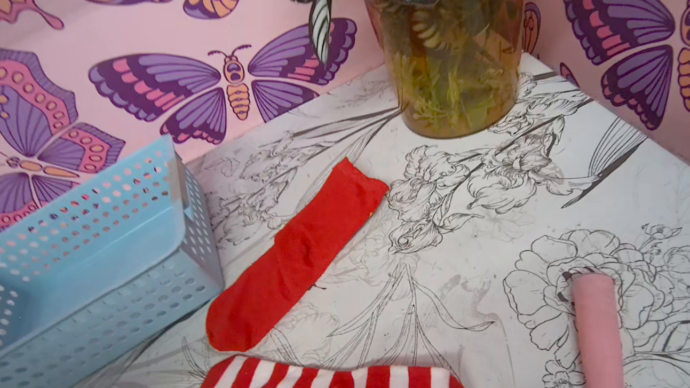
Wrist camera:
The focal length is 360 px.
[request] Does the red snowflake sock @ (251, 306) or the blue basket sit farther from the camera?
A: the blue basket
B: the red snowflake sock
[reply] A
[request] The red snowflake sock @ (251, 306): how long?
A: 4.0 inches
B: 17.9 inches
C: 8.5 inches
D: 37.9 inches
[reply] C
